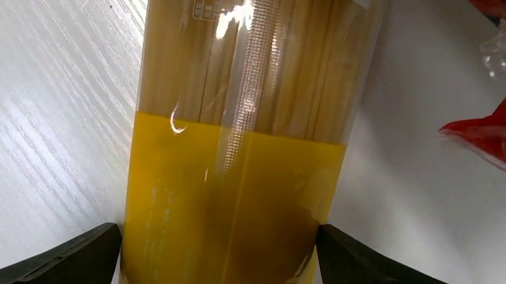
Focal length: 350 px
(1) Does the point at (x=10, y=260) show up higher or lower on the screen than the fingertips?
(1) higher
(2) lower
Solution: 2
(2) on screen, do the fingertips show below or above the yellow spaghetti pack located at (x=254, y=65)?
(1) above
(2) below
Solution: 2
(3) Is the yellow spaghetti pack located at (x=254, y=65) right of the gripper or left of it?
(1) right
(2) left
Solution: 1
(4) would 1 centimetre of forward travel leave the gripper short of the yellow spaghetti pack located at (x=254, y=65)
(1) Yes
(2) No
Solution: 1
